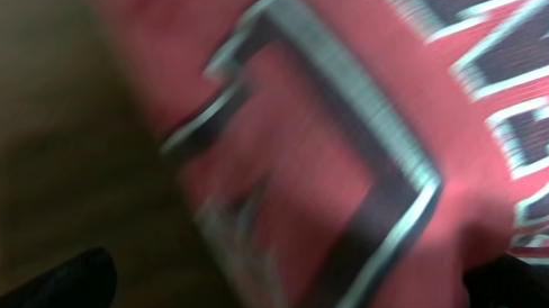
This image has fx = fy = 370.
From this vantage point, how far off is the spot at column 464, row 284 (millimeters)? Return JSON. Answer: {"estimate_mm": 95}
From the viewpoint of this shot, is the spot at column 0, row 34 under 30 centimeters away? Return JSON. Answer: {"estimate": true}
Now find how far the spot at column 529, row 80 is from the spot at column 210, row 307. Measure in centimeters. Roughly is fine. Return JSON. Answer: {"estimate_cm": 14}
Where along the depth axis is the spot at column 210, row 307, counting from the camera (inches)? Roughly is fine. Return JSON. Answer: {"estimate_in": 4}
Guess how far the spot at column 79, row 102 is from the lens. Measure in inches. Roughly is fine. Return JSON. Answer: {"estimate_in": 5}
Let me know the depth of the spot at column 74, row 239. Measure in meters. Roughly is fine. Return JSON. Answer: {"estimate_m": 0.11}
